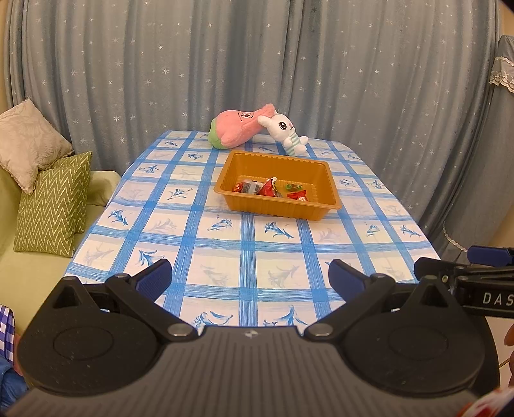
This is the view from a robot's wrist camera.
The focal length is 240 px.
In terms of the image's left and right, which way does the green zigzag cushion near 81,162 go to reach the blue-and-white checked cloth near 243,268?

right

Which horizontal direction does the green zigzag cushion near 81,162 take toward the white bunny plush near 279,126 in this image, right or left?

right

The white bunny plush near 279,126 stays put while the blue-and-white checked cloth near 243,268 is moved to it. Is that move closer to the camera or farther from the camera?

farther

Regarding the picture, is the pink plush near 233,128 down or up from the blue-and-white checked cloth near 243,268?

up

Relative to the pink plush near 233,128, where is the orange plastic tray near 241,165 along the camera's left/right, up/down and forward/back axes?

right by 32 mm, down by 141 mm, back by 96 mm

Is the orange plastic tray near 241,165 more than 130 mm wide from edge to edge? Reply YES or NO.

YES

